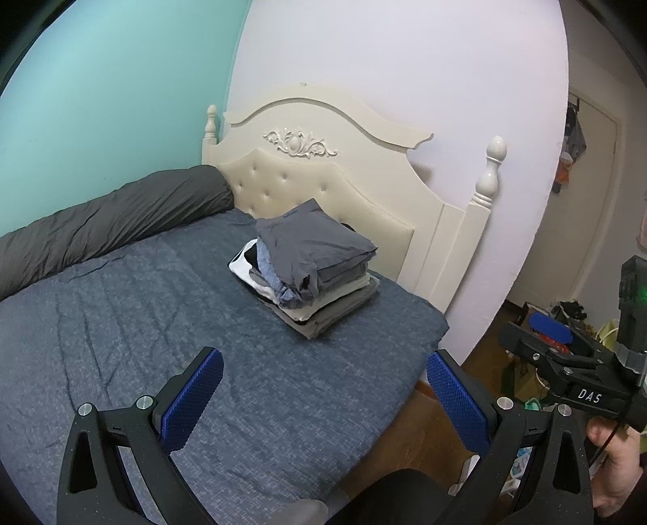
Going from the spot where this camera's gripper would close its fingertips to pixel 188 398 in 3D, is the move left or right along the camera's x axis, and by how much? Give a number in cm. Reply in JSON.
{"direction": "left", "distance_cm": 4.9}

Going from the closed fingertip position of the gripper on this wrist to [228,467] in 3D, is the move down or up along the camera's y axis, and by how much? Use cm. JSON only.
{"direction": "down", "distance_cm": 30.0}

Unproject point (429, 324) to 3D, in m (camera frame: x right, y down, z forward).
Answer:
(0.314, 0.136, 0.707)

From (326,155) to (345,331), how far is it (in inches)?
21.92

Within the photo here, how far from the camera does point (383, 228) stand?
2.502 ft

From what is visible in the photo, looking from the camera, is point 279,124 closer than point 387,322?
No

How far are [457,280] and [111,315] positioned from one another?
1063 millimetres

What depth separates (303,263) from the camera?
45.8 centimetres

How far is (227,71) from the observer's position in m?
0.998

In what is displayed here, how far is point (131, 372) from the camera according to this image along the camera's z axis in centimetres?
43.0

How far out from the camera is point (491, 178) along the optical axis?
552 mm

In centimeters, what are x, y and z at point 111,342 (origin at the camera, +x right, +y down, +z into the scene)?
(-55.2, 16.6, 46.8)

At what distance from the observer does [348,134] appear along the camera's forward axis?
689 millimetres

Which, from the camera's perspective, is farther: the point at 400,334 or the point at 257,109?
the point at 257,109

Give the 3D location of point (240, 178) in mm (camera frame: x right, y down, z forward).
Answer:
(-394, -471, 1073)

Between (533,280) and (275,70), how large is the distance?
2.308m

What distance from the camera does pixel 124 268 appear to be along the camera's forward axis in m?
0.710

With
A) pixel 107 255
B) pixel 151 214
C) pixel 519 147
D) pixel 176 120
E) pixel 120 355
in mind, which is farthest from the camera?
pixel 176 120

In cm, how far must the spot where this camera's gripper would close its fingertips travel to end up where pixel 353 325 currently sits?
55.1

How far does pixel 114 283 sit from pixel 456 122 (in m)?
1.222

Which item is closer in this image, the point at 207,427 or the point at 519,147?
the point at 207,427

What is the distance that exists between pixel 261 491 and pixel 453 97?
42.43 inches

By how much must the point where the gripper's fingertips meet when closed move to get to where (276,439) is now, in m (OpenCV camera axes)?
(-0.090, 0.266, 0.268)

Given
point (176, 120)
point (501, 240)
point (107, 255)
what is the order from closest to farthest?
1. point (501, 240)
2. point (107, 255)
3. point (176, 120)

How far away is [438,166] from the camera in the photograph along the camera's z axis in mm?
690

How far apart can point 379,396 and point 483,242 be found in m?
0.571

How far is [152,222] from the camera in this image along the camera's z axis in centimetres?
86.0
